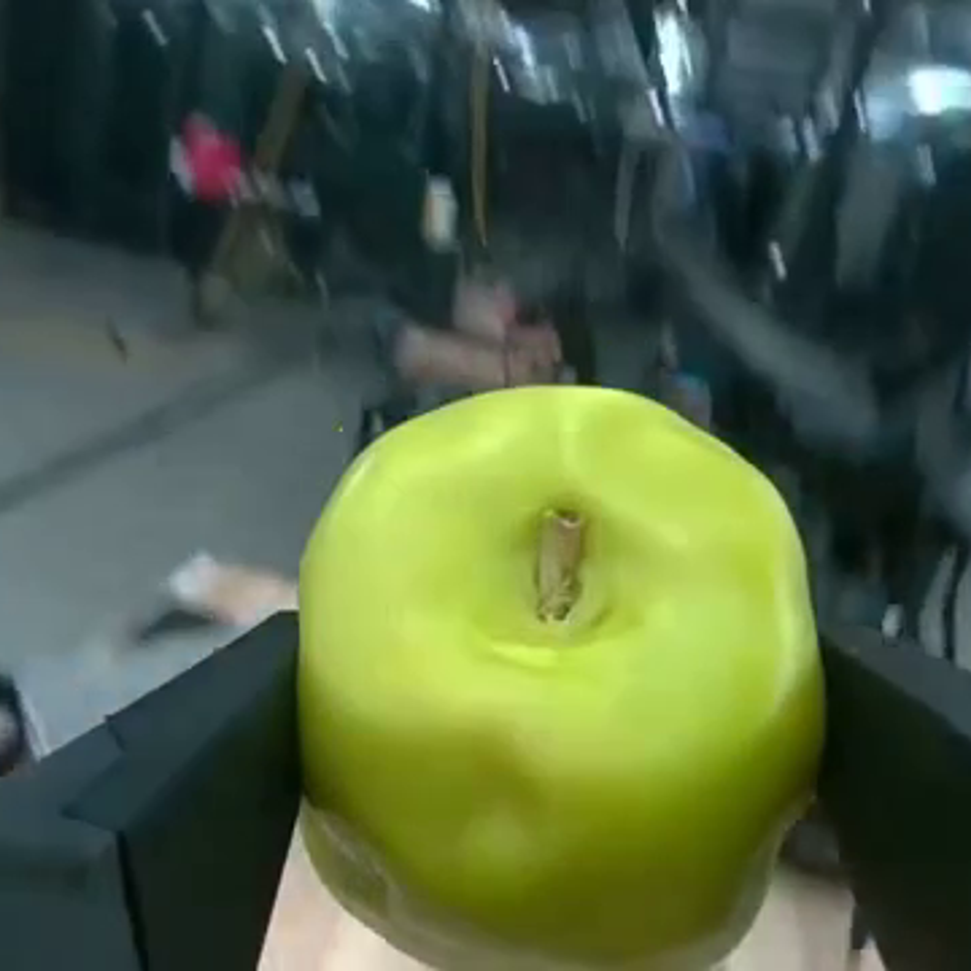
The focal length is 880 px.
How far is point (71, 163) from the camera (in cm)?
472.1
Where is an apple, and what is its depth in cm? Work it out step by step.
Location: (565, 702)
Endpoints: (300, 678), (821, 678)
Span in the image = 821 - 300 = 521 px
Real span ~ 5.6 cm
Depth = focal length * real span / span in the image = 880 * 5.6 / 521 = 9.5 cm
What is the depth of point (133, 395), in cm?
371.0
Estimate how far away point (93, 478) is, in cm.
297.2
